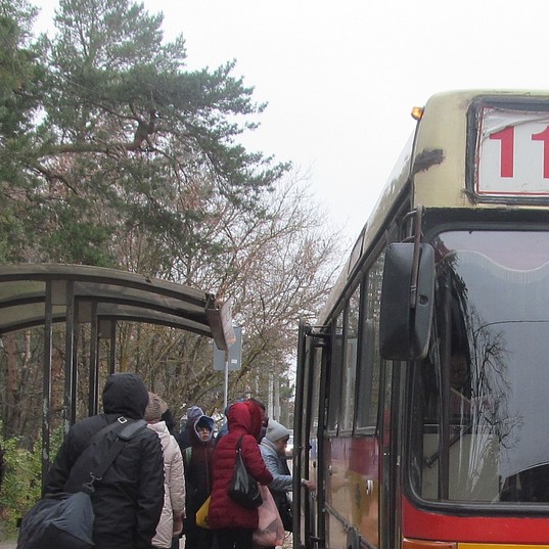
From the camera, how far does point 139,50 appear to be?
1466 inches

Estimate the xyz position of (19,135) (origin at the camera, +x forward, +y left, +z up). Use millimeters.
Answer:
(17550, 3705, 1999)

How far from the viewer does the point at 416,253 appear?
4.20 m

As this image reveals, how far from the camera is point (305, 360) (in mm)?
10770

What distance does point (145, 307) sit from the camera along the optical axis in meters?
10.3

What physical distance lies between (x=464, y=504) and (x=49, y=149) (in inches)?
623

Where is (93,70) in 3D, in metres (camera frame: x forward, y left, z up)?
(24.01, 3.59, 4.04)

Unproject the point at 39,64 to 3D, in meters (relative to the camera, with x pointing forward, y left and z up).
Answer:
(19.80, 3.83, 3.40)

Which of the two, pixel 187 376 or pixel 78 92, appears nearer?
pixel 78 92

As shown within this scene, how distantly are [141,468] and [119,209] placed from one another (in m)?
18.8

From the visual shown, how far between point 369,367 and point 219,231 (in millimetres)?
22784

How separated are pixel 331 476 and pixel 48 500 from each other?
2707 millimetres

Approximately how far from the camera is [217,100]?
26.3 metres

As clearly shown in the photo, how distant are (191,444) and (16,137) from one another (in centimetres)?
741

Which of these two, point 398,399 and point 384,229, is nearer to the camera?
point 398,399

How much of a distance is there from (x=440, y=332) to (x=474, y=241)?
39cm

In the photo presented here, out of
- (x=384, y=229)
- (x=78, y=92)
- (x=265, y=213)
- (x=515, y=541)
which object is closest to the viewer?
(x=515, y=541)

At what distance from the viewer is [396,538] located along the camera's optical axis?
4.46 metres

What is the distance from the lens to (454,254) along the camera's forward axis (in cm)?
442

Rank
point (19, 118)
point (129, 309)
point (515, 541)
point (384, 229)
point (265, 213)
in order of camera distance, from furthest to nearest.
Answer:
point (265, 213)
point (19, 118)
point (129, 309)
point (384, 229)
point (515, 541)

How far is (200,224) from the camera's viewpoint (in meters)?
25.6

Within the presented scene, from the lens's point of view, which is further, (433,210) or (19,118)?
(19,118)

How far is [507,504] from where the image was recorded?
4.16 metres
